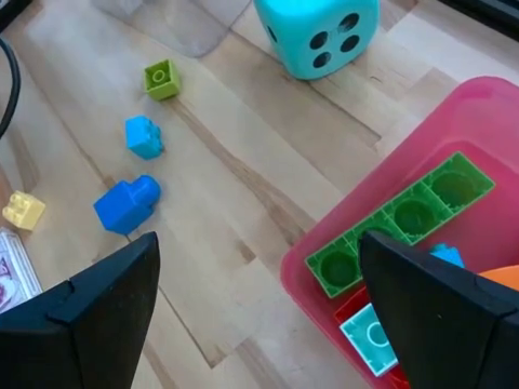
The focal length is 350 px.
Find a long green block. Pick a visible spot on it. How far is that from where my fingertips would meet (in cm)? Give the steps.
Where the fingertips would meet: at (268, 252), depth ≈ 10.9 cm
Long green block: at (398, 222), depth ≈ 24.2 cm
Ahead = object depth − fingertip depth = 24.2 − 10.9 = 13.3 cm
Right of the fingertips ≈ 10.3 cm
Down from the fingertips ≈ 0.2 cm
Straight-line distance = √(ahead² + right² + down²) = √(13.3² + 10.3² + 0.2²) = 16.8 cm
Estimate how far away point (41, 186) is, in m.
0.41
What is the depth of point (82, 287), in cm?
7.0
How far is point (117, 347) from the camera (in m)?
0.07
